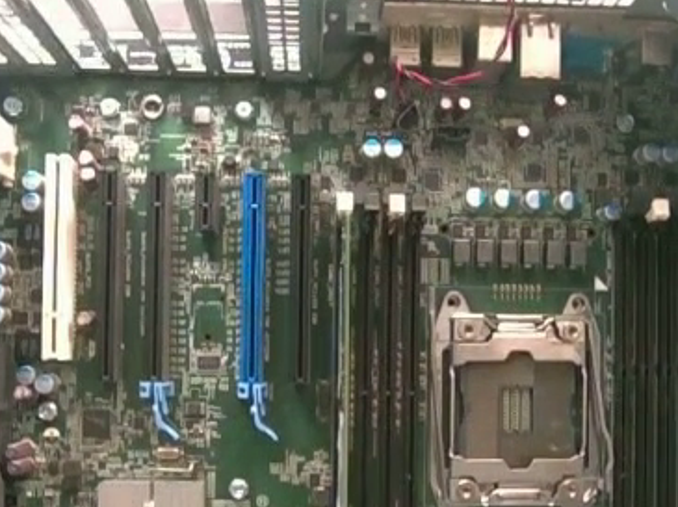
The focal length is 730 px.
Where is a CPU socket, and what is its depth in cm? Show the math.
Pixel: (515, 422)
Edges: (517, 314), (517, 506)
Apparent span = 506 - 314 = 192 px
True span ≈ 8.4 cm
Distance from the camera = focal length · true span / apparent span = 730 · 8.4 / 192 = 31.9 cm
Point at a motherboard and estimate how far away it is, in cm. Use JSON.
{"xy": [353, 385], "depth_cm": 31.8}
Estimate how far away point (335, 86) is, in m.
0.324
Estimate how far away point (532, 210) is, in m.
0.322
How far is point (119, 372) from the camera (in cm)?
31.2
